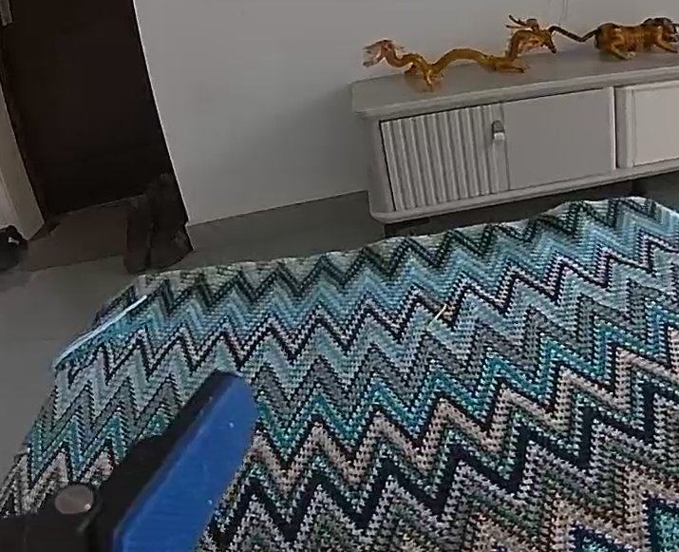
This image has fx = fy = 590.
Could you work out the distance between the point at (463,295) and the point at (554,448) (millimeters)? A rough figure will do. -> 184
How far are the point at (194,444) and the point at (513,329) from each other (millimeters)? A rough figure will do. -> 367
Camera distance of the point at (554,448) (millimeters)? A rough figure will do. -> 322
I'm trying to figure out if the point at (436,187) or the point at (513,329) is closer to the camera. Which? -> point at (513,329)
For this image, is the point at (463,295) less than 200 mm away from the camera? True or false? -> false
What's the distance from my viewpoint to the point at (194,444) (millimeters)? A rough figure will do. -> 96
Need depth of the point at (355,211) from the camera. Use millimeters. A rough figure will do. -> 1685
From the camera, how far is the point at (562,146) (millimeters)? A rough figure will do. -> 1348
